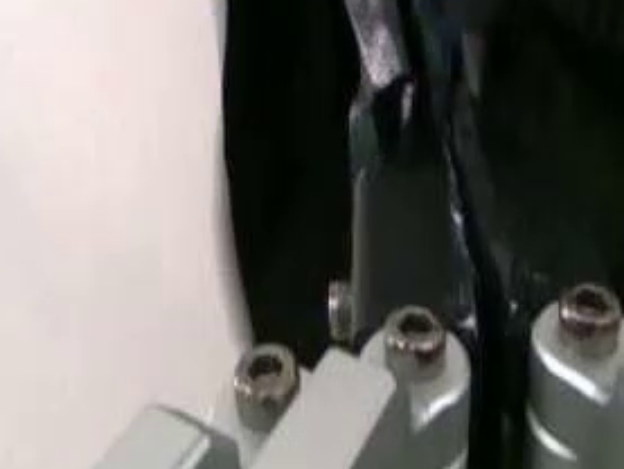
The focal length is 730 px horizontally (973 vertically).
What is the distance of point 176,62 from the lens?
374mm

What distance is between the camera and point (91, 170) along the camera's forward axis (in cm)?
42.0

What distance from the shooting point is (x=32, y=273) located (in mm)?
464

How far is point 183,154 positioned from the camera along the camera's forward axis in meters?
0.39

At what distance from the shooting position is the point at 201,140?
15.17 inches

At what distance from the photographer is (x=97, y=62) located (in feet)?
1.29

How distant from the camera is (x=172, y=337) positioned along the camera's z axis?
441mm

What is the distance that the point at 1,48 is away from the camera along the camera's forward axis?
41.3 cm

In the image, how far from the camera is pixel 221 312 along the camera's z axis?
42.1cm
